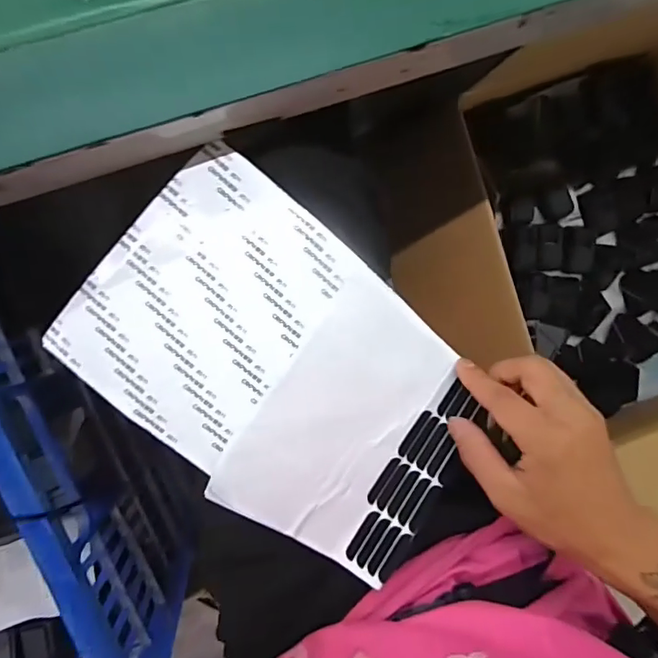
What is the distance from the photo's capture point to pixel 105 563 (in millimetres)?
435

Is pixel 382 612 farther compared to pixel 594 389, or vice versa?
pixel 594 389

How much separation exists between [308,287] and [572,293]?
1.865 ft

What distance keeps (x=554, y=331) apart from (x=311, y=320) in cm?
51.6

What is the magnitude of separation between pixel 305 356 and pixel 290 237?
7.4cm

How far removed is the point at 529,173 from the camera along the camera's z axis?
2.112 feet

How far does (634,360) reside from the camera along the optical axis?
2.599 feet

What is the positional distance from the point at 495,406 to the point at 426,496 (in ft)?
0.279

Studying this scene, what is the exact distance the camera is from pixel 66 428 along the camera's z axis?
46.1cm

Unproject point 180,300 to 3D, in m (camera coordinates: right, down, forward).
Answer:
(-0.091, -0.017, 0.302)

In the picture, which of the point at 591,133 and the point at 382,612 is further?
the point at 591,133

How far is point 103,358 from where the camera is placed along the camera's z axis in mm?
299

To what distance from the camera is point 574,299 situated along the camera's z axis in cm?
73.3

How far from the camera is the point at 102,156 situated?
0.890ft

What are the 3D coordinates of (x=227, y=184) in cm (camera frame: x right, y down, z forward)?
(-6.1, -8.7, 29.8)

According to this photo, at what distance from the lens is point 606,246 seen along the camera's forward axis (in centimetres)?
73.1

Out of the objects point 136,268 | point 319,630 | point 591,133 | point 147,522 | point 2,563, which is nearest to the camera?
point 136,268

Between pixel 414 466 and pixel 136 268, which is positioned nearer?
pixel 136 268

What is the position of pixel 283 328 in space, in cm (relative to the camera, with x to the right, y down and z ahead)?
(-2.8, -0.1, 30.7)

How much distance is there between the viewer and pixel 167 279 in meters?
0.300

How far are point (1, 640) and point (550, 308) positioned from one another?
2.549 feet

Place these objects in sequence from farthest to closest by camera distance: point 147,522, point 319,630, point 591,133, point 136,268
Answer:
point 591,133 → point 147,522 → point 319,630 → point 136,268

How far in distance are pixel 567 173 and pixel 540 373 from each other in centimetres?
54.3
